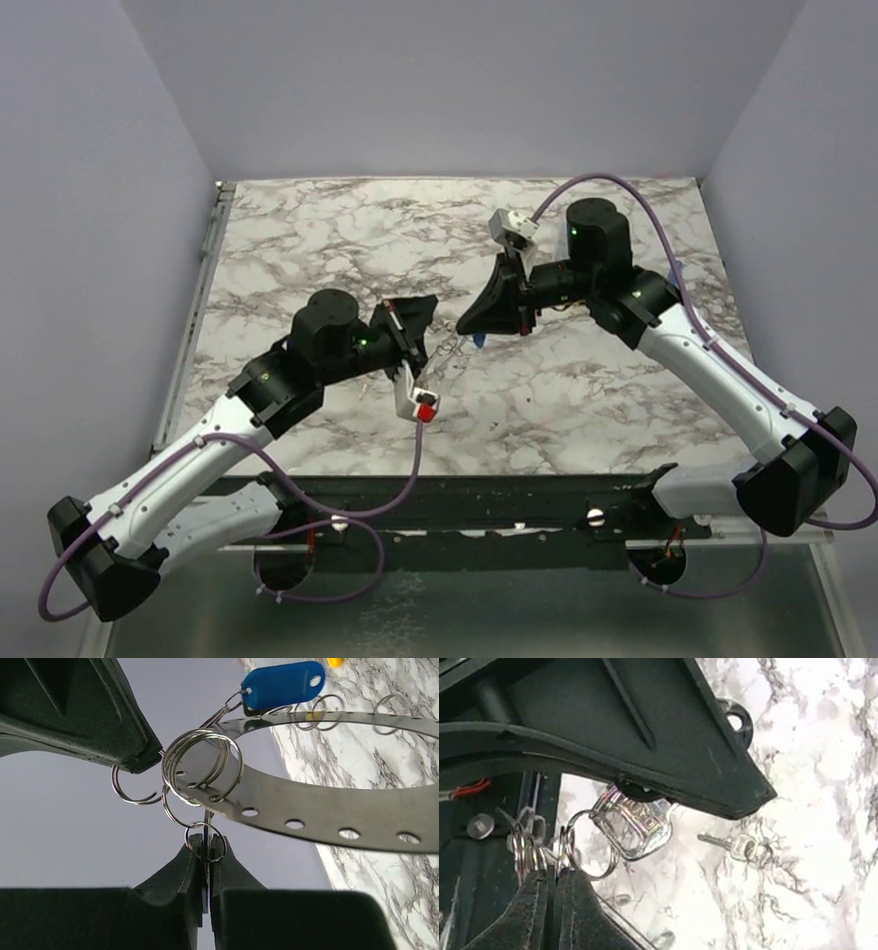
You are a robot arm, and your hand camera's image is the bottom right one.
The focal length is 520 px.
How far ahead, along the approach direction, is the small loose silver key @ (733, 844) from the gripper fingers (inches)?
7.9 inches along the approach axis.
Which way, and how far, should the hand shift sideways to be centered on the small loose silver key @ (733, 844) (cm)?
Best guess: 14.2 centimeters right.
